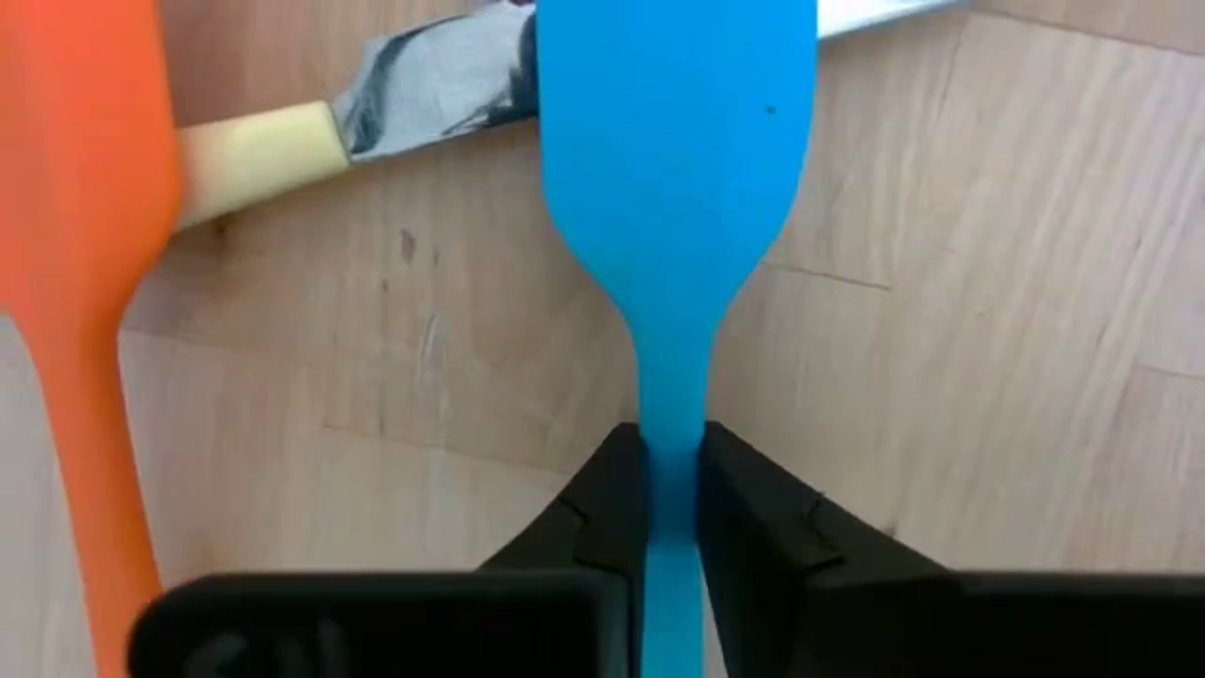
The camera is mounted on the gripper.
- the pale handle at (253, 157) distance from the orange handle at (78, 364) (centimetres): 4
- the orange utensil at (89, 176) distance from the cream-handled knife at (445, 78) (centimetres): 5
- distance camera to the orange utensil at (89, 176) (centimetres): 8
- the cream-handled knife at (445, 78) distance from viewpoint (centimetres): 9
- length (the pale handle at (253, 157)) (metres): 0.02
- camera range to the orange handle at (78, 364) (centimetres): 9
